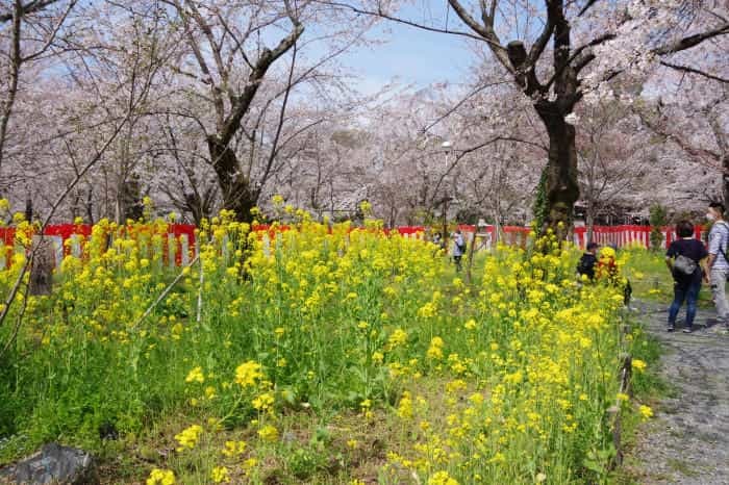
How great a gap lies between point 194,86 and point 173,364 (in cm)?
744

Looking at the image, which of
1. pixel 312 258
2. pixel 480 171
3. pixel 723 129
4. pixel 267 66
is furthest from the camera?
pixel 480 171

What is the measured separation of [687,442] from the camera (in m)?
3.74

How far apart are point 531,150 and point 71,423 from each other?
16799mm

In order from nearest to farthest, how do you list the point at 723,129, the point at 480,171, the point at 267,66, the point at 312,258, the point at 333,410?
the point at 333,410, the point at 312,258, the point at 267,66, the point at 723,129, the point at 480,171

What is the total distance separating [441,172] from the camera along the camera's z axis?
80.9 feet

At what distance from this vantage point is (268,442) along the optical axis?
335 cm

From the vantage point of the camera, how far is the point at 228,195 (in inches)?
318

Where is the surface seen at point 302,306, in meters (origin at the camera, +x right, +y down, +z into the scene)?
(-0.50, 0.52, 4.50)

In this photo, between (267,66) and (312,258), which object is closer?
(312,258)

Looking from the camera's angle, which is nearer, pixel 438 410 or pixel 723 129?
pixel 438 410

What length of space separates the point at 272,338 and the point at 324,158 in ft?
59.6

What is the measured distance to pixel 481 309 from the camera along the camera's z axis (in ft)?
17.3

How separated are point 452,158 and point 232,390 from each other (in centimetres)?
1723

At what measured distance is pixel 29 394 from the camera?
371 centimetres

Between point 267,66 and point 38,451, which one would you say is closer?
point 38,451

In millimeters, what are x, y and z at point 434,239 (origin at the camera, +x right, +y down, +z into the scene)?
(2211, -82, 17484)

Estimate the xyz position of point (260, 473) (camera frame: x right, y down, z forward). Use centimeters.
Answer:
(-56, 124, 299)

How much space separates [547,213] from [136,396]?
719 centimetres

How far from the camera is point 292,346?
435 cm

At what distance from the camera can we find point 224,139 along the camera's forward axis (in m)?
8.51

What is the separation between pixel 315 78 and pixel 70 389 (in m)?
8.13

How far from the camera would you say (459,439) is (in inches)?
127
